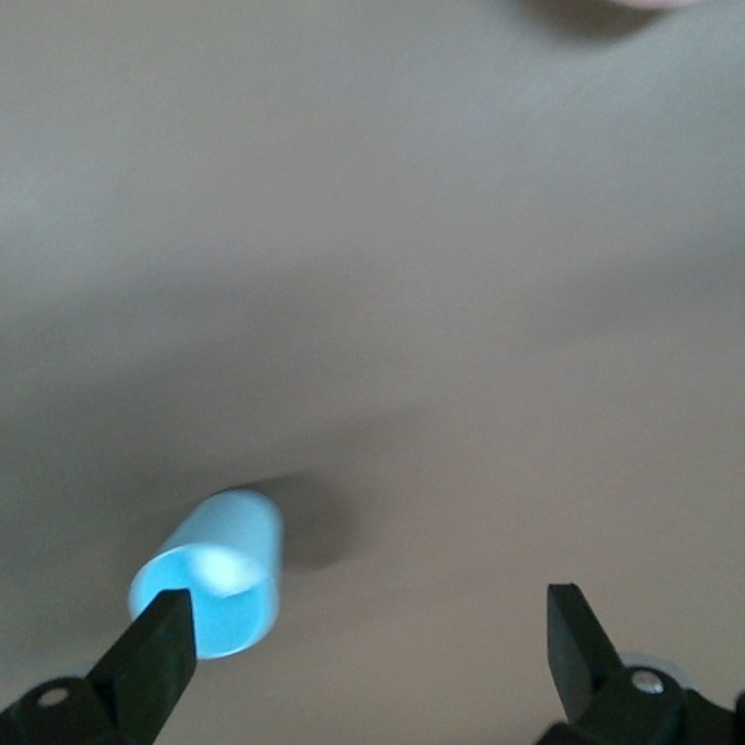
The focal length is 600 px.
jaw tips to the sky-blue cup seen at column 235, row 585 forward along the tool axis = 20.7 centimetres
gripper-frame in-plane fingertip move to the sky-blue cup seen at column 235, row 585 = left 10.0 centimetres and down 9.9 centimetres
